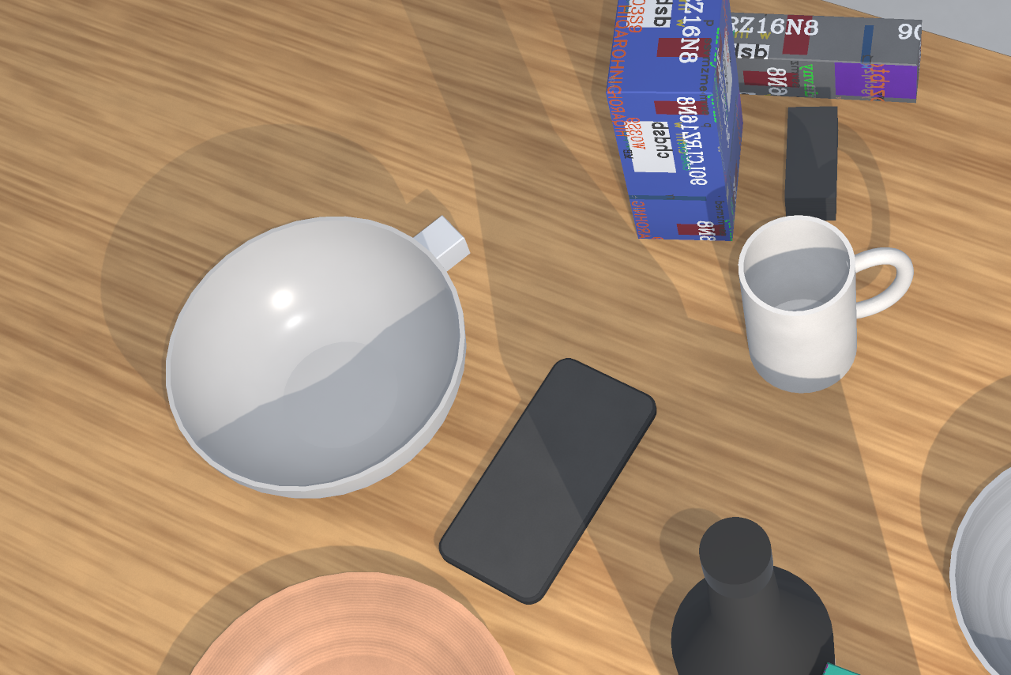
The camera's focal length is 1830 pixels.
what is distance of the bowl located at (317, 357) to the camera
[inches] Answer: 46.8 inches
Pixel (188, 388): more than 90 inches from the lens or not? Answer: no
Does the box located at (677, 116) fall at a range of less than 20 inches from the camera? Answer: no
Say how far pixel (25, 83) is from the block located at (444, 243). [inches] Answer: 14.6 inches
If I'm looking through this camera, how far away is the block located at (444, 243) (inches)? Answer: 46.9 inches
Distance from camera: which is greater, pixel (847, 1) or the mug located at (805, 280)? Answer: pixel (847, 1)
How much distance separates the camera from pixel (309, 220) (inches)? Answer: 45.7 inches
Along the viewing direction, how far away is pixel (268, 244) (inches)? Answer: 46.0 inches
